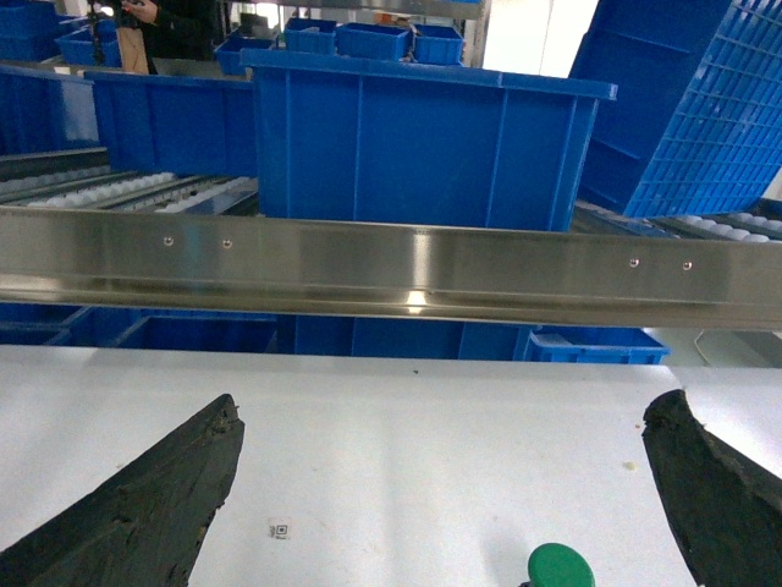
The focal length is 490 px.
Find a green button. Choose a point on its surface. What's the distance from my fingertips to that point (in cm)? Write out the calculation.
Where the fingertips would meet: at (441, 410), depth ~ 10.1 cm
Green button: at (561, 566), depth ~ 29.8 cm
Ahead = object depth - fingertip depth = 29.8 - 10.1 = 19.7 cm
Right of the fingertips ~ 9.2 cm
Down from the fingertips ~ 14.3 cm
Distance = sqrt(ahead**2 + right**2 + down**2) = sqrt(19.7**2 + 9.2**2 + 14.3**2) = 26.0 cm
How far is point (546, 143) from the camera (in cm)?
47.3
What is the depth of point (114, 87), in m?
0.877
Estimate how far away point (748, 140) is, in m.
0.761
